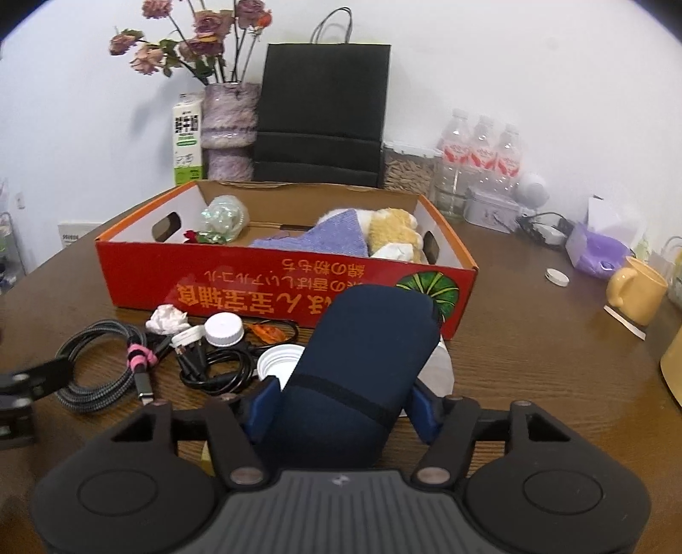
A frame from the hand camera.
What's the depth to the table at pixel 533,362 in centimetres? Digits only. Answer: 25.3
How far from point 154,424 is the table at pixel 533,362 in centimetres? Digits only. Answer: 29.3
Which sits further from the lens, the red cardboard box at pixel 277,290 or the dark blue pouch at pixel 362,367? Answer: red cardboard box
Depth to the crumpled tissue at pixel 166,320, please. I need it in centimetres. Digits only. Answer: 22.8
